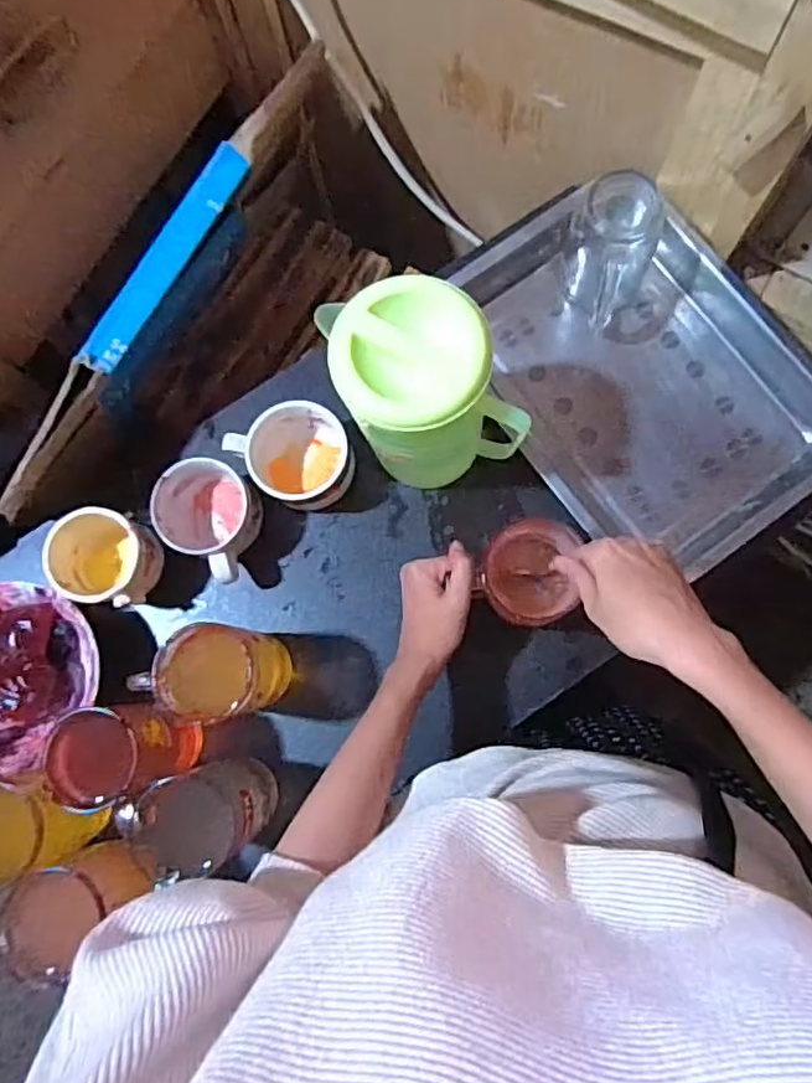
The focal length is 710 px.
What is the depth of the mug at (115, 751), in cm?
55.0
